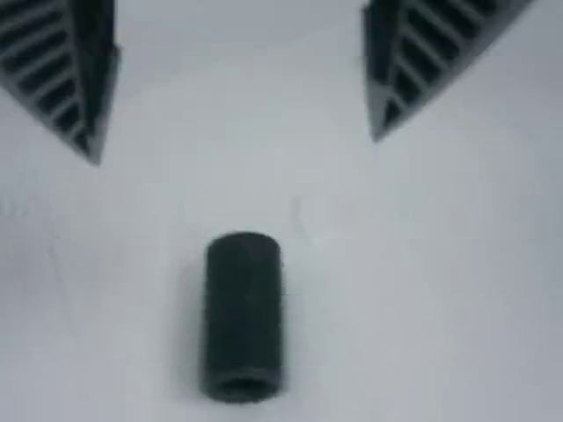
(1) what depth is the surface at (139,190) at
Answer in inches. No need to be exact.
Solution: Around 8 in
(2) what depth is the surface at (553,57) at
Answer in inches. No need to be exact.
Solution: Around 7 in
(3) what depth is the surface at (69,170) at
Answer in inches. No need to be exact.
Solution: Around 8 in
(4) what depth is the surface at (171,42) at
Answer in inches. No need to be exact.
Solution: Around 7 in
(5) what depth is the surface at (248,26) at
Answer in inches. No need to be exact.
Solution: Around 7 in
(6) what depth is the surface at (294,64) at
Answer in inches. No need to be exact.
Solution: Around 7 in
